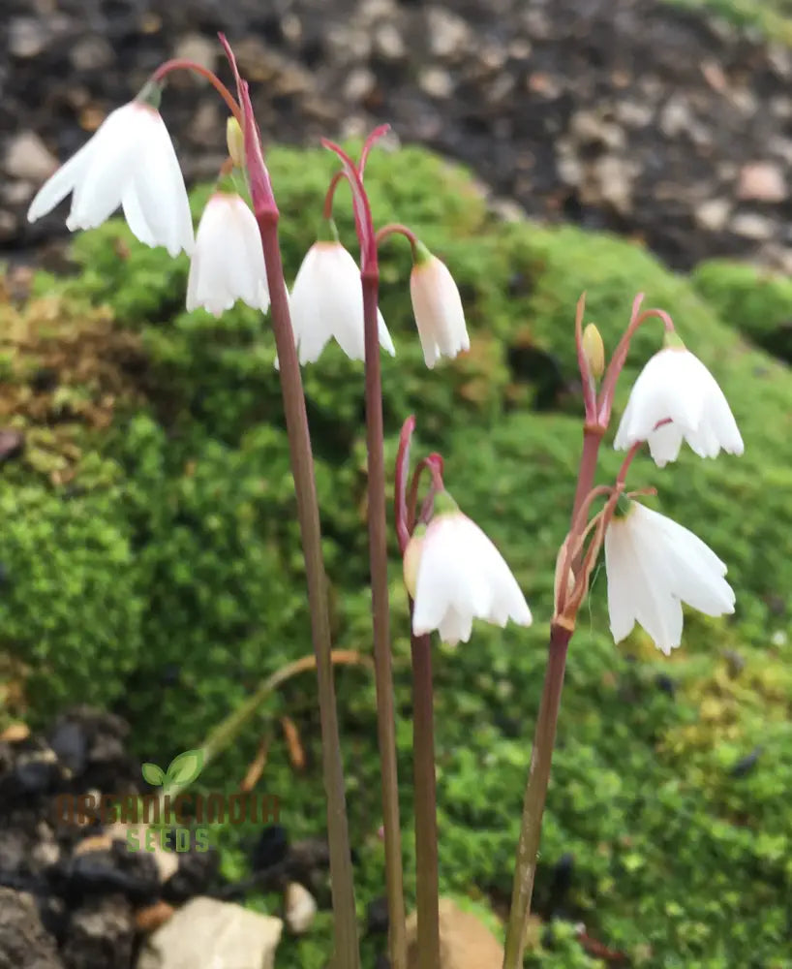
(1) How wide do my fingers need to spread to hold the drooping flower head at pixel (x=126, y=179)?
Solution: 0.5 inches
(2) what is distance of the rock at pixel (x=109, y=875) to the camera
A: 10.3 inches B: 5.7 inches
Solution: B
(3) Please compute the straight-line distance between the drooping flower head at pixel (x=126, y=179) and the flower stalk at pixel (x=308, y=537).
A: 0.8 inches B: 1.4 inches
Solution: B
